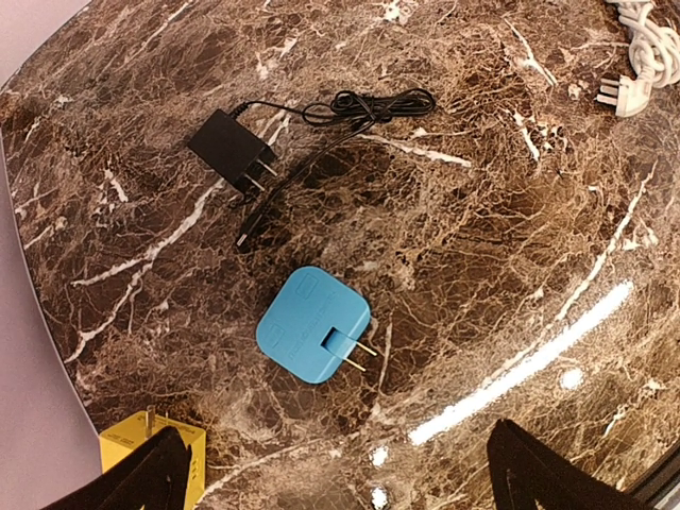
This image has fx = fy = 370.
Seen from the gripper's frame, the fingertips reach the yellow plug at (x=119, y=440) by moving 14 cm left, 10 cm down and 6 cm forward.
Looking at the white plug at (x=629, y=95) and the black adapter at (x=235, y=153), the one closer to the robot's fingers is the black adapter.
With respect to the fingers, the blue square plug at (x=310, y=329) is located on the left.
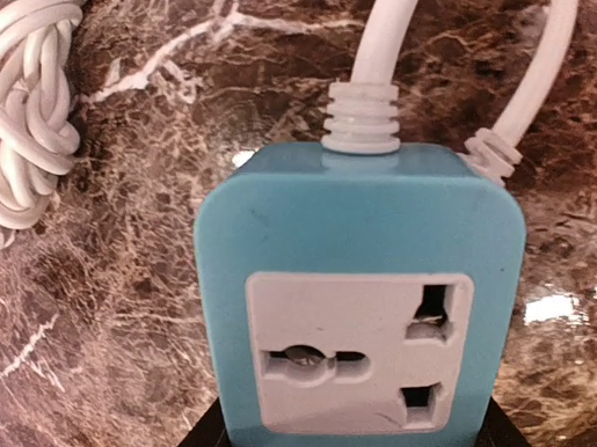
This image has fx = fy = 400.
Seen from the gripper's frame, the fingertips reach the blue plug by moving 0 cm right, 5 cm up and 1 cm back.
